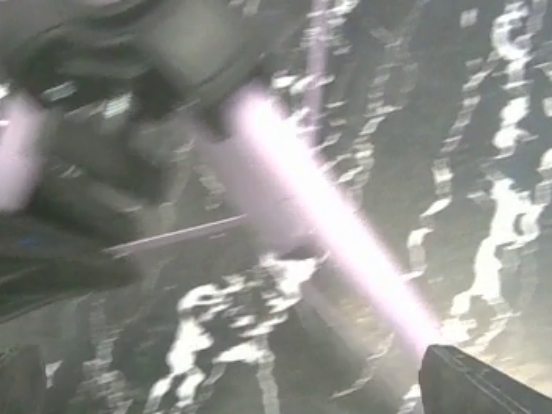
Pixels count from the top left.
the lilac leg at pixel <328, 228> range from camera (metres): 0.162
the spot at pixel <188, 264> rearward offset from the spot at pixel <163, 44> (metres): 0.245
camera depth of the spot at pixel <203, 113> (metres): 0.144
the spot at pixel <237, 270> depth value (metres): 0.374
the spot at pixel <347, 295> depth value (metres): 0.360
